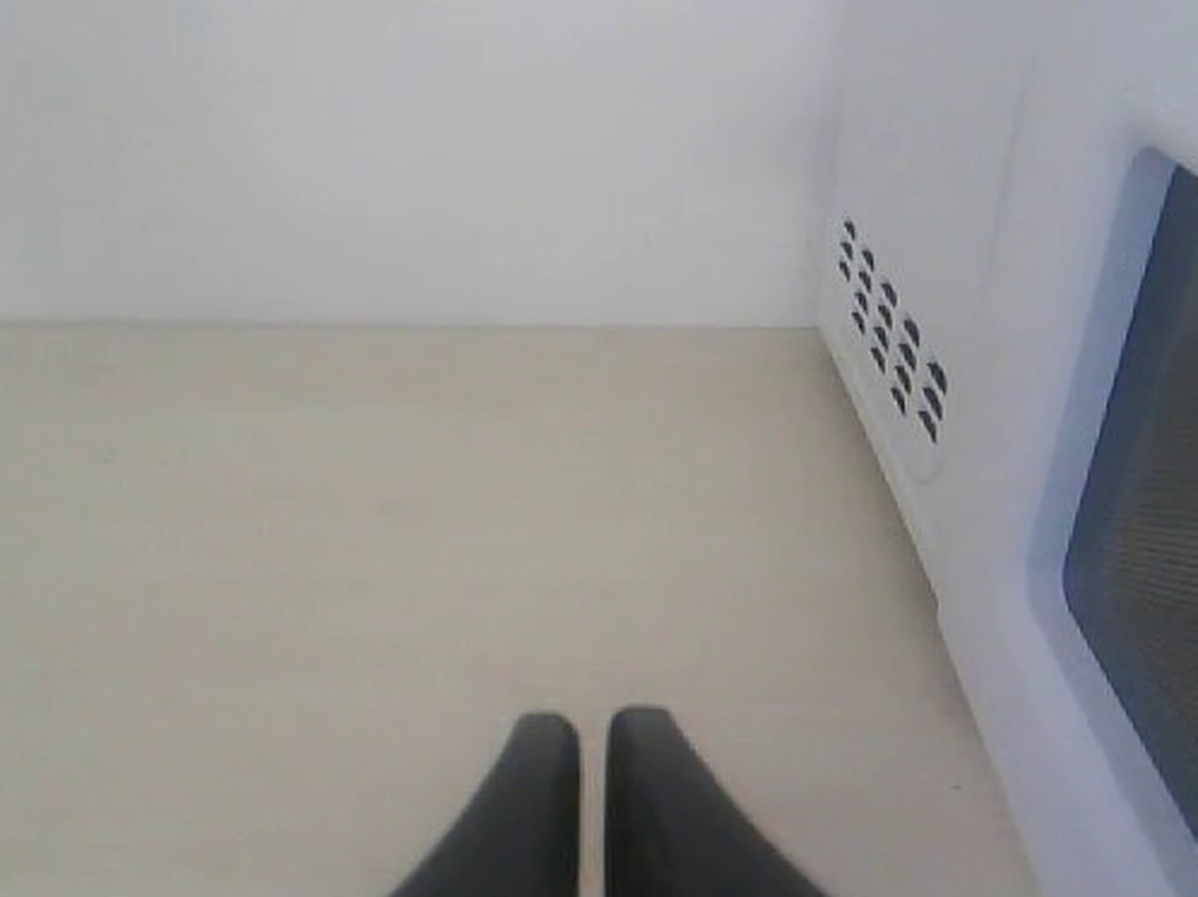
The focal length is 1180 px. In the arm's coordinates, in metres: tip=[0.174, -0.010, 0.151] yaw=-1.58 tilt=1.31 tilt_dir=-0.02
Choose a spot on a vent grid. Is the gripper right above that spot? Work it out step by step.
Vent grid: pixel (893, 333)
Spot straight below the gripper: below the picture
Gap right in the picture ≈ 0.120 m
Gap up in the picture ≈ 0.342 m
Picture right, in the arm's axes = (cos(yaw), sin(yaw)) = (cos(-1.58), sin(-1.58)) = (-0.009, -1.000)
Picture up, in the arm's axes = (-sin(yaw), cos(yaw)) = (1.000, -0.009)
Move = gap right × picture right + gap up × picture up = 0.120 × (-0.009, -1.000) + 0.342 × (1.000, -0.009) = (0.341, -0.123) m
Target = tip + move = (0.174, -0.010) + (0.341, -0.123) = (0.515, -0.133) m
Distance to move = √(0.341² + (-0.123)²) = 0.363 m
Lined up (within 0.02 m)? 0.363 ≥ 0.02, so no
